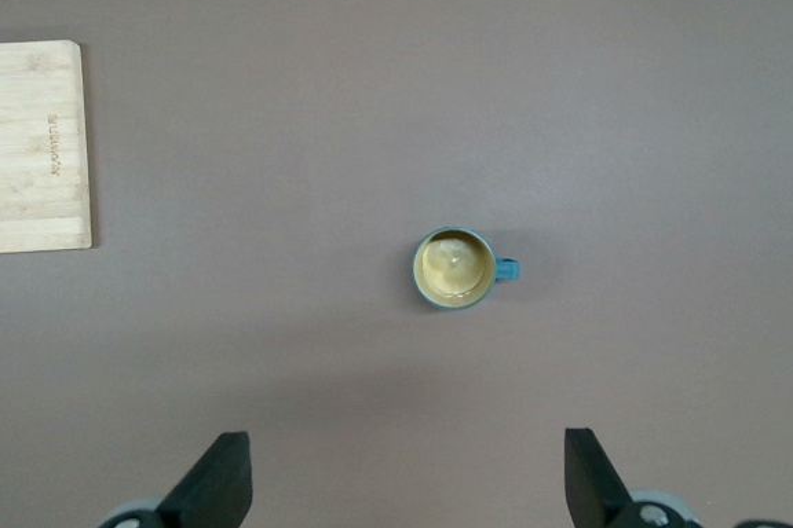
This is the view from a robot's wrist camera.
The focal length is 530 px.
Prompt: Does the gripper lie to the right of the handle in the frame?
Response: no

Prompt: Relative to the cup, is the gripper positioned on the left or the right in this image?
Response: left

